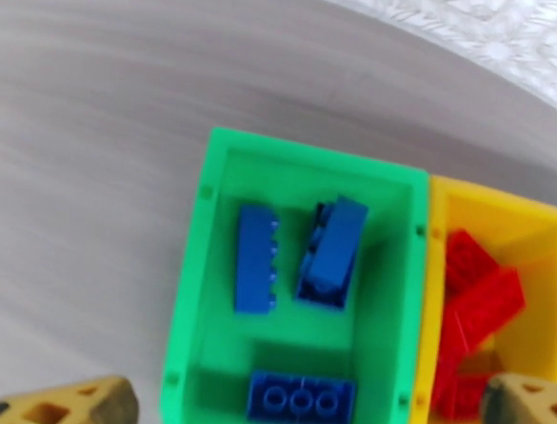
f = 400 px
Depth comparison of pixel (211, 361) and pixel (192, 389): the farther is pixel (211, 361).
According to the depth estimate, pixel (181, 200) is 26.5 centimetres from the camera.
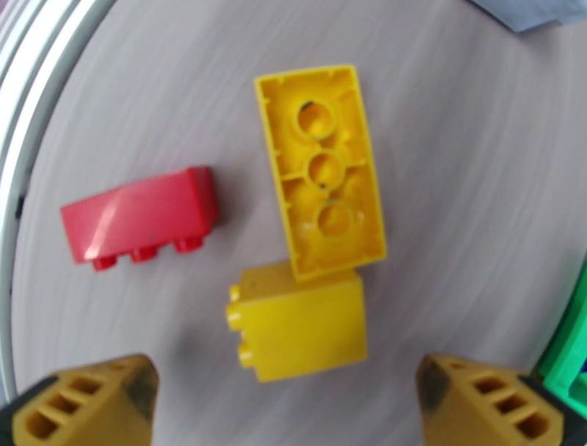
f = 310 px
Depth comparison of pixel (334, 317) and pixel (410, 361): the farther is pixel (410, 361).
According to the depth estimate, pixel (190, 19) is 9.4 centimetres from the camera.
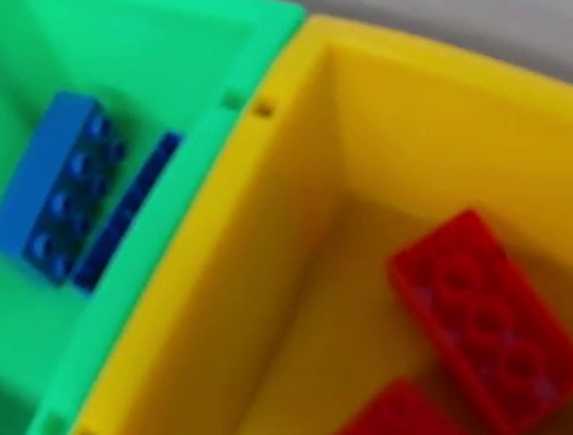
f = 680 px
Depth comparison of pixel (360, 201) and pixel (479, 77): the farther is pixel (360, 201).
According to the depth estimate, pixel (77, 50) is 22.8 centimetres from the camera.
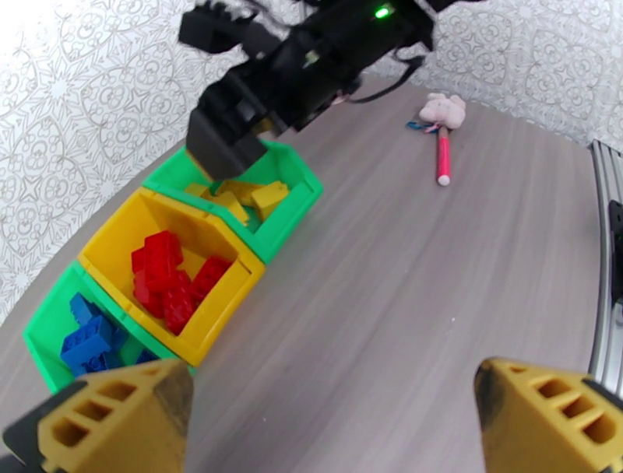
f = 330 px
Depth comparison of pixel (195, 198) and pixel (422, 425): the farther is pixel (195, 198).
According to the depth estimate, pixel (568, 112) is 49.7 centimetres from the camera.
